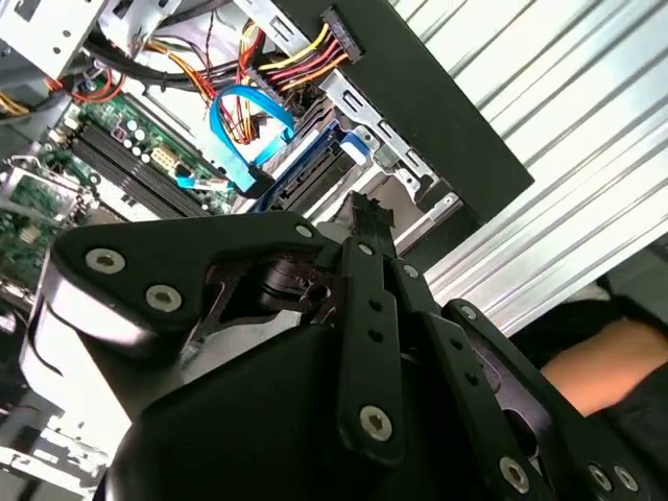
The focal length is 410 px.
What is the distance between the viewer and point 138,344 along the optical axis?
0.067 metres

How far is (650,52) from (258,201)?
376mm

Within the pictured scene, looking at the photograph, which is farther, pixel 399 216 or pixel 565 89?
pixel 565 89

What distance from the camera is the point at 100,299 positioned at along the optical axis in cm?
6.5

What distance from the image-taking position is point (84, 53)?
0.298 m

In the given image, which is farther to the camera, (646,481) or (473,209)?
(473,209)

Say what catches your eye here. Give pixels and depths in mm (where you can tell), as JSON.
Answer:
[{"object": "disk", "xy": [312, 172], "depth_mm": 246}, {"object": "blue data cable", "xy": [246, 136]}]

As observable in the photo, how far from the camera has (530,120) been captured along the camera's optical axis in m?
0.391

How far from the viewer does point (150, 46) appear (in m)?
0.300

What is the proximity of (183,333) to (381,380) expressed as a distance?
0.116 feet

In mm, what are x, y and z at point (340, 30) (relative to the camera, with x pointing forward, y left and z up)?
(177, -4, 94)

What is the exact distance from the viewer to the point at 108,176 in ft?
1.240

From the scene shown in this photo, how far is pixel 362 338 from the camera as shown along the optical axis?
8.2 centimetres

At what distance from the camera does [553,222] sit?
0.445 m

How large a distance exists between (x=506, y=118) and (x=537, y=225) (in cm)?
12.6

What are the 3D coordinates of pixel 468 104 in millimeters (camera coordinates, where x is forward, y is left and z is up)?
(210, -69, 73)

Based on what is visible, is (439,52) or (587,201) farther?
(587,201)

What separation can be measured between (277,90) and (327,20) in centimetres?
4.6
